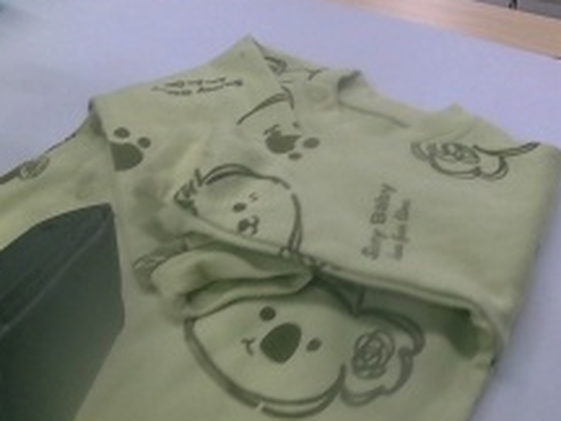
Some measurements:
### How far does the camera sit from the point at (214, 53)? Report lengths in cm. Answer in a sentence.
From where the picture was taken, the point at (214, 53) is about 37.0 cm away.

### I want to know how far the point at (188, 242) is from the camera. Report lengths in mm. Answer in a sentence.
The estimated depth of the point at (188, 242) from the camera is 241 mm.

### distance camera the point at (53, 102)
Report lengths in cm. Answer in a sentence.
In camera coordinates, the point at (53, 102) has a depth of 34.3 cm.

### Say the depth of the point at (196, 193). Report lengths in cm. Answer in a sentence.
The point at (196, 193) lies at roughly 26.1 cm from the camera.

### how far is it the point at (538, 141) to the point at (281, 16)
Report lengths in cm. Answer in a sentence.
The vector from the point at (538, 141) to the point at (281, 16) has a length of 21.2 cm.

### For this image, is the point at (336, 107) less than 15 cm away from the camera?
No

